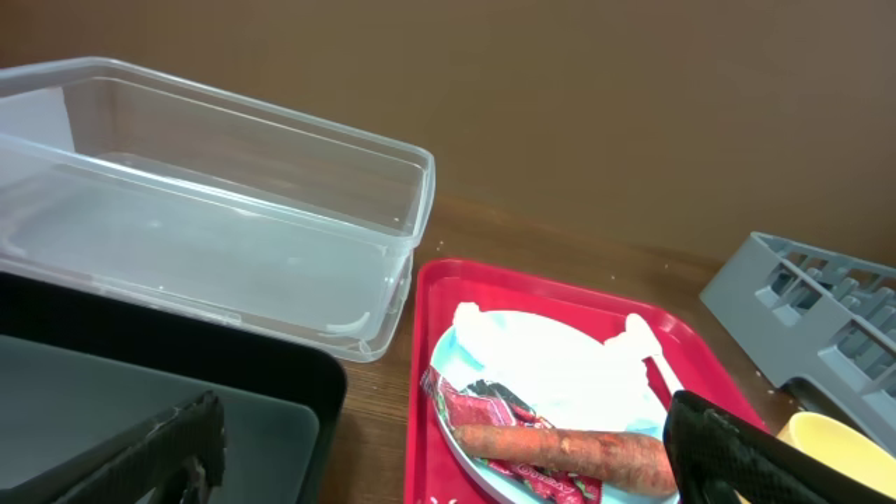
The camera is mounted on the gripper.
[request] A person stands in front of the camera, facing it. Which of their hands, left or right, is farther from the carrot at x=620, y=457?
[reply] right
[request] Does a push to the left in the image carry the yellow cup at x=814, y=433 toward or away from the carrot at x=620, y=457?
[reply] toward
